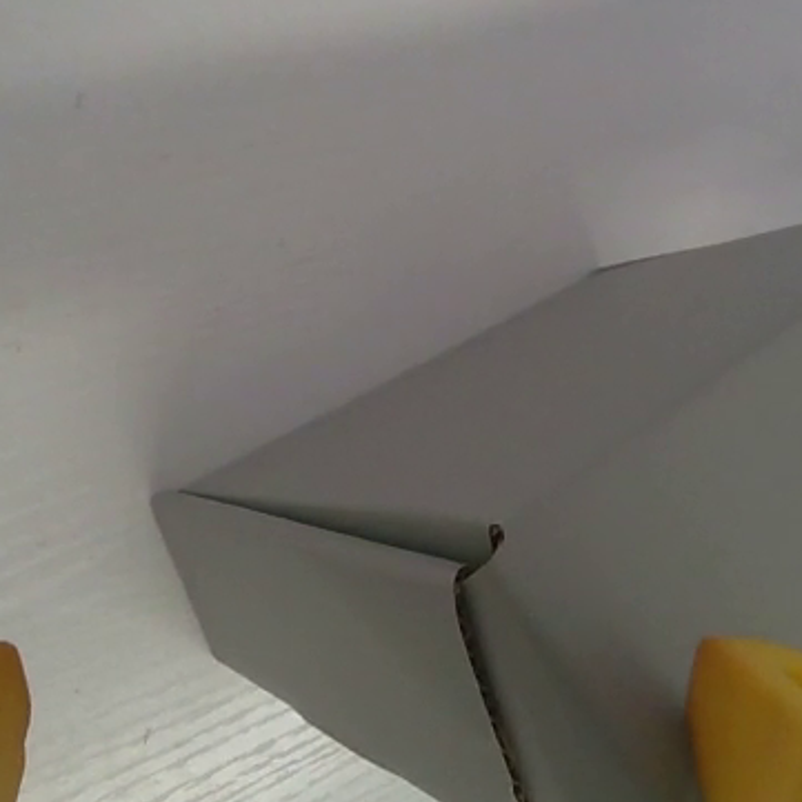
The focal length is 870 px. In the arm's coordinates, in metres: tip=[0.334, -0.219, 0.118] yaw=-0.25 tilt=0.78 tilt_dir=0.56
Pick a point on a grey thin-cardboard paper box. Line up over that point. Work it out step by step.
Grey thin-cardboard paper box: pixel (760, 436)
Going straight down, the gripper lands at: (70, 568)
Gap right in the image ≈ 0.059 m
Gap up in the image ≈ 0.025 m
Image right, in the arm's axes = (cos(yaw), sin(yaw)) = (cos(-0.25), sin(-0.25)) = (0.969, -0.247)
Image up, in the arm's axes = (-sin(yaw), cos(yaw)) = (0.247, 0.969)
Move = gap right × image right + gap up × image up = 0.059 × (0.969, -0.247) + 0.025 × (0.247, 0.969) = (0.063, 0.010) m
New position = tip + move = (0.334, -0.219) + (0.063, 0.010) = (0.397, -0.209) m
Distance to move = √(0.063² + 0.010²) = 0.064 m
Lined up before the move (within 0.02 m)? 0.064 ≥ 0.02, so no
